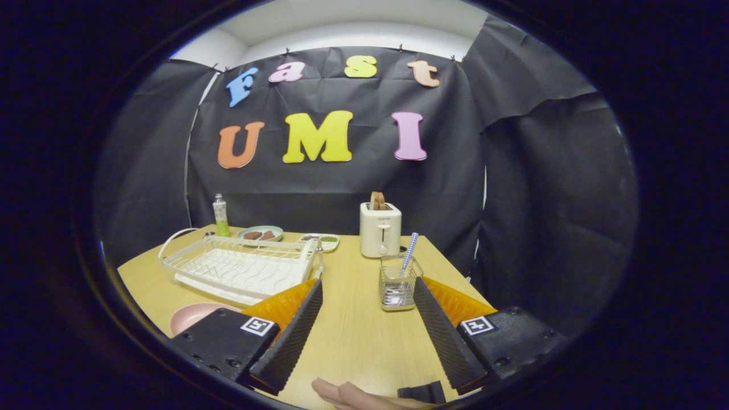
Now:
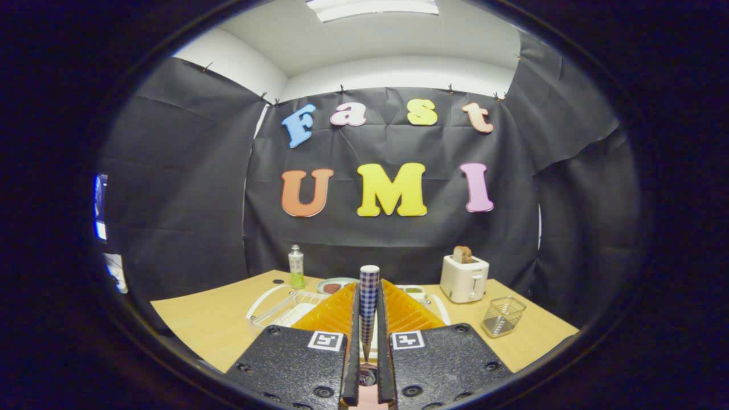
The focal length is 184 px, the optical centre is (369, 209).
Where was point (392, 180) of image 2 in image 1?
[317, 127]
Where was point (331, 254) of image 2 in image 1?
[258, 204]
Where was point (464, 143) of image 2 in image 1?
[402, 95]
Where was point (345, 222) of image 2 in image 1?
[272, 171]
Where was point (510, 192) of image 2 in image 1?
[451, 146]
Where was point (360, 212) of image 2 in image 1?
[285, 159]
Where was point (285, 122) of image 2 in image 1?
[229, 85]
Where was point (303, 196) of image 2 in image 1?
[235, 149]
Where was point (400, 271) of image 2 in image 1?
[324, 219]
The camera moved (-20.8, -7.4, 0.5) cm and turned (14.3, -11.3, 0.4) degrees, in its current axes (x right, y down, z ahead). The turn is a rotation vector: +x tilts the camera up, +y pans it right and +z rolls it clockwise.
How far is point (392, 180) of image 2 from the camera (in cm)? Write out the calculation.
Match in image 1: (317, 127)
Lens distortion: too large to triangulate
Depth by eye ≈ 92.6 cm
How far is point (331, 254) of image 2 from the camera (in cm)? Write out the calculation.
Match in image 1: (258, 204)
Lens distortion: too large to triangulate
Depth by eye ≈ 90.4 cm
